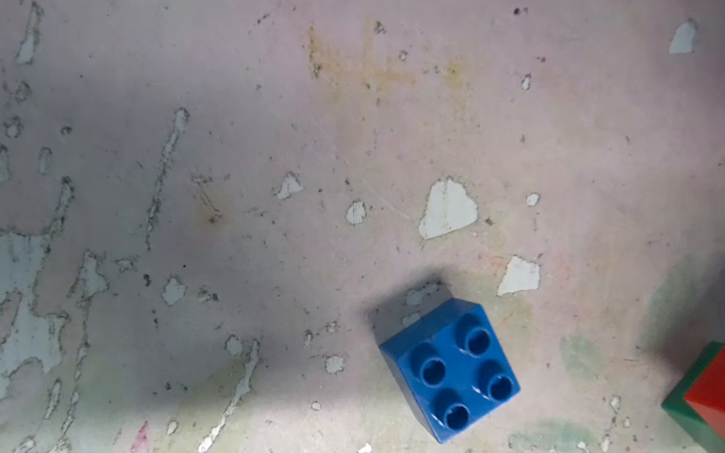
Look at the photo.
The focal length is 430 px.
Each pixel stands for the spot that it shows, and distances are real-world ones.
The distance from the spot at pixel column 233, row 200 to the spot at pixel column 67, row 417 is 0.083 m.
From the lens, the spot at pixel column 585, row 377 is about 0.162 m away.
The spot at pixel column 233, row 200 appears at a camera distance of 0.135 m.
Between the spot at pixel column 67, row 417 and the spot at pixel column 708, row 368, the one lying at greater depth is the spot at pixel column 708, row 368.
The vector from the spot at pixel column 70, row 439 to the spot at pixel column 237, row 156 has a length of 0.100 m.
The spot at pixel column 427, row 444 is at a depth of 0.148 m.
